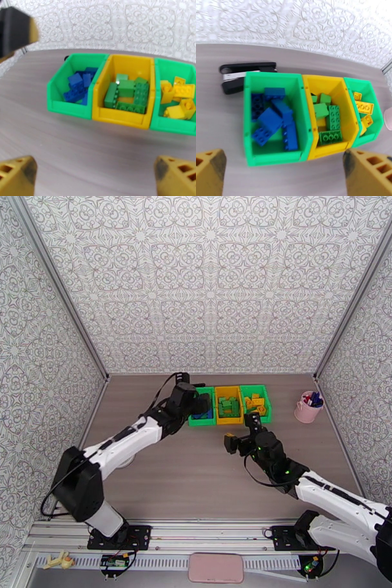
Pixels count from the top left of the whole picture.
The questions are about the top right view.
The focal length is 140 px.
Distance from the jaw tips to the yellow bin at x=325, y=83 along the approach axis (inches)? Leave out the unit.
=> 9.4
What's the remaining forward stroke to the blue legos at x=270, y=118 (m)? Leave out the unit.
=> 0.146
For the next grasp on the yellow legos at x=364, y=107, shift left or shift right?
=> right
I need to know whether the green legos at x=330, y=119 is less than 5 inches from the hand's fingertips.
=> no
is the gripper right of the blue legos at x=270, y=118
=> yes
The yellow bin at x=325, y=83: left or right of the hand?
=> right
